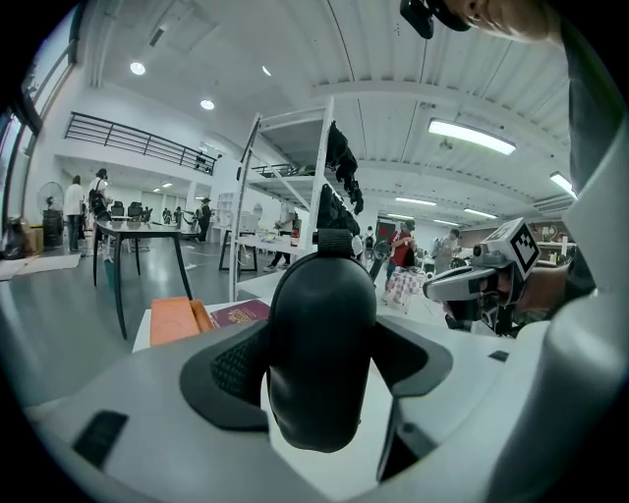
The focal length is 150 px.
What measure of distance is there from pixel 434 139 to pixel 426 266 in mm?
4385

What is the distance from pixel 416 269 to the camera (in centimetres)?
236.2

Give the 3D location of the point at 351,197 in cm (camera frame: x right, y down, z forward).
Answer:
(41.8, -59.0, 171.8)

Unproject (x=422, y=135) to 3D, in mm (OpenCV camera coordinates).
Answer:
(1640, -1742, 1690)

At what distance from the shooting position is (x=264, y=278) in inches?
51.55

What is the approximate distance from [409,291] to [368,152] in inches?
107.33

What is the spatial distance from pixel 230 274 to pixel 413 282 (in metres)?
2.492

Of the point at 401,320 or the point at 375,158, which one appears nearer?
the point at 401,320

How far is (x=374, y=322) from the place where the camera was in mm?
99

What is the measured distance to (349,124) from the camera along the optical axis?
1.895 meters

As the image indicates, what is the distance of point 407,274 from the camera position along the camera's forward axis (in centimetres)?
221.7

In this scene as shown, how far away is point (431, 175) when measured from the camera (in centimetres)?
248.6

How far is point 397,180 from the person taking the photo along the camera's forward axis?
11.792 feet

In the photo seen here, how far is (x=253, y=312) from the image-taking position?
1.717 ft

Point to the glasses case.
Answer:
(322, 350)

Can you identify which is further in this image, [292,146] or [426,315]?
[426,315]

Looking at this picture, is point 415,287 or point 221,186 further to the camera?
point 221,186

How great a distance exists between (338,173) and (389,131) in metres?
1.769
